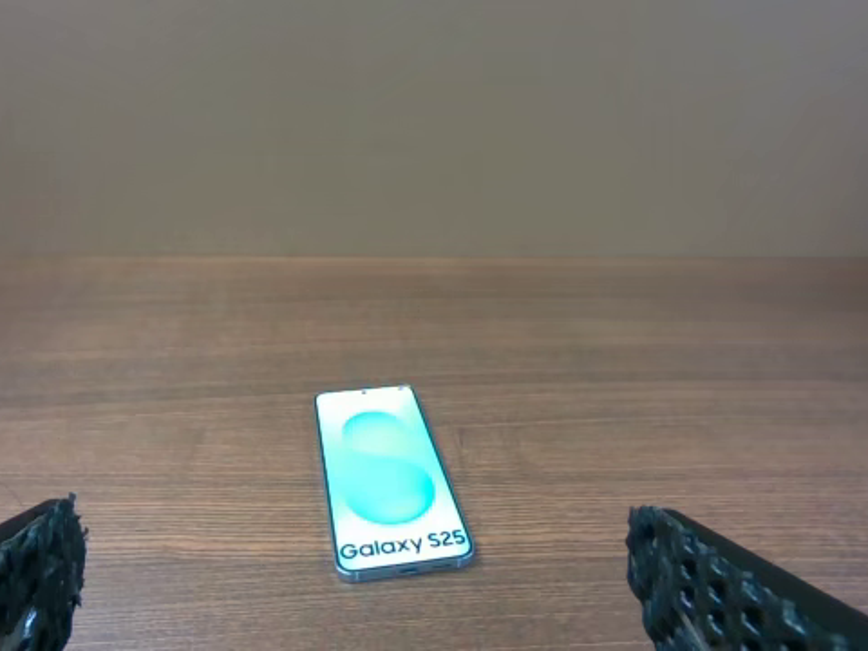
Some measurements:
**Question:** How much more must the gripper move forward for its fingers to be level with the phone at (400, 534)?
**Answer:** approx. 15.1 cm

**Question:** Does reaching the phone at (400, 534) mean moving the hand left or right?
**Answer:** right

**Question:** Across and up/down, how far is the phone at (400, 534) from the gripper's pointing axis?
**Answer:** right: 1.7 cm, down: 15.4 cm

